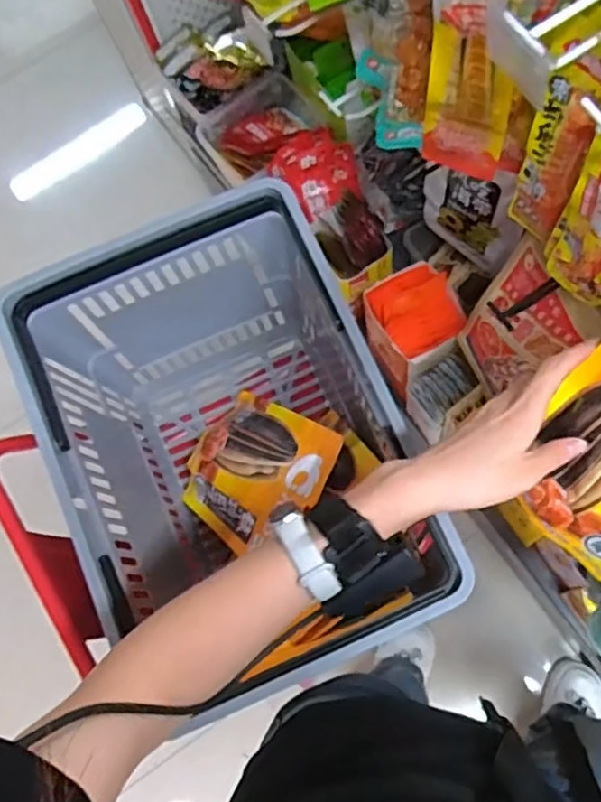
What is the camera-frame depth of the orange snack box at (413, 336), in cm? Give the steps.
Edges: (424, 263), (403, 402)
Physical size across the view ≈ 22.1 cm
Apparent size = √((424 - 403)² + (402 - 263)²) = 141 px
Focal length ≈ 670 px
Depth = focal length × physical size / apparent size = 670 × 22.1 / 141 = 105.0 cm
